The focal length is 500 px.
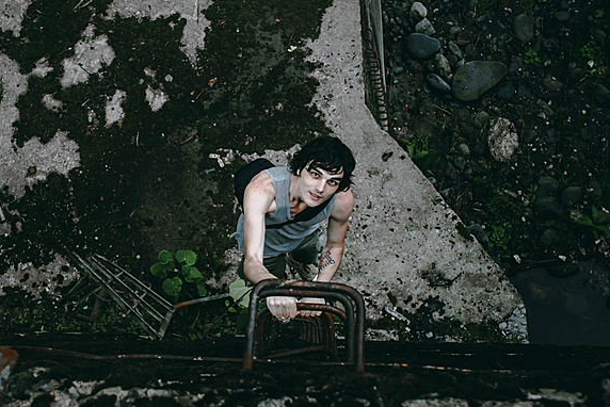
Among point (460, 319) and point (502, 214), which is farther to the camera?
point (502, 214)

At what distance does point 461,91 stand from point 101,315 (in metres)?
2.83

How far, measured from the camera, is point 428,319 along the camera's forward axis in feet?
9.98

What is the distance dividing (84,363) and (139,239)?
156 cm

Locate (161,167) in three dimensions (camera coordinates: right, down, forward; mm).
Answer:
(-868, -215, 2887)

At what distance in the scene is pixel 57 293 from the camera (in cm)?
278

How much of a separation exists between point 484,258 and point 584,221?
3.24 ft

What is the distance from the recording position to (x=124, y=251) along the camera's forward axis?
2.84m

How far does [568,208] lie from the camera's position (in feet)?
12.0

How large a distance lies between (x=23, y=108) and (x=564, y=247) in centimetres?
363

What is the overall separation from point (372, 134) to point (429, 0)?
53.0 inches

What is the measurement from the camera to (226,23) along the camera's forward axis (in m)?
3.04

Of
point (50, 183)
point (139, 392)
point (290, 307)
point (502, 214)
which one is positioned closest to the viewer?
point (139, 392)

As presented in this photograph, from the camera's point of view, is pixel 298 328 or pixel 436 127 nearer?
pixel 298 328

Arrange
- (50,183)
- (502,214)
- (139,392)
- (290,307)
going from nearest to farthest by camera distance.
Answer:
(139,392) < (290,307) < (50,183) < (502,214)

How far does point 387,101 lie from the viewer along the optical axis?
11.8 feet

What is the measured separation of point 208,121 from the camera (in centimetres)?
295

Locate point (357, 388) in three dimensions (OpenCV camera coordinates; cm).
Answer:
(13, 49, 136)

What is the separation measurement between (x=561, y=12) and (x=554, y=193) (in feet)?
4.30

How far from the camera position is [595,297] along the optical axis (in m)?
3.66

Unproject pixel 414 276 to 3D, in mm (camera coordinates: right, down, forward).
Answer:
(614, 424, 3050)

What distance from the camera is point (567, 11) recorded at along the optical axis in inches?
152

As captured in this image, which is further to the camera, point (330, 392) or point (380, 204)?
point (380, 204)
